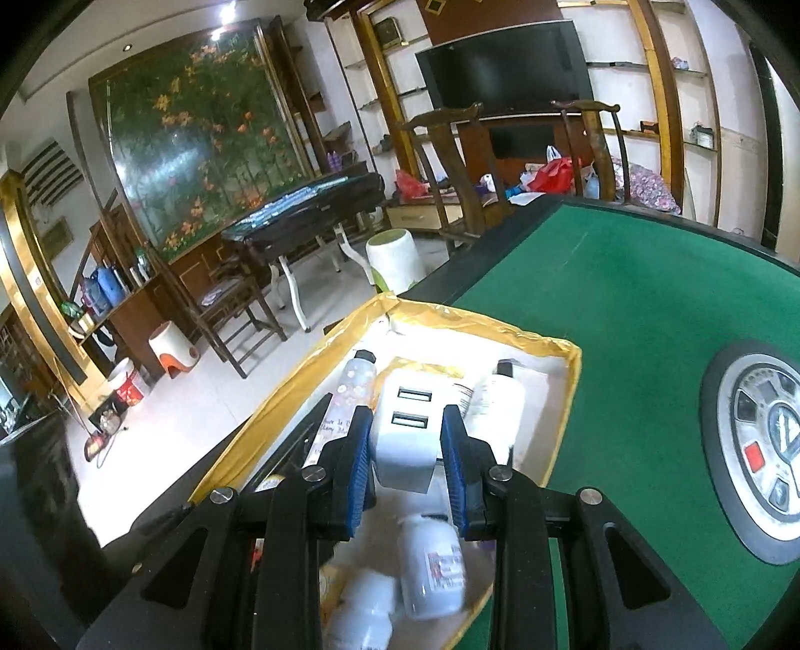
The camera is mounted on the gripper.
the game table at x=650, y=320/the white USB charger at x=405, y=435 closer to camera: white USB charger
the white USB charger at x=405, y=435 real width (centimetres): 2.3
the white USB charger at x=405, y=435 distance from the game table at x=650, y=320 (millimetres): 281
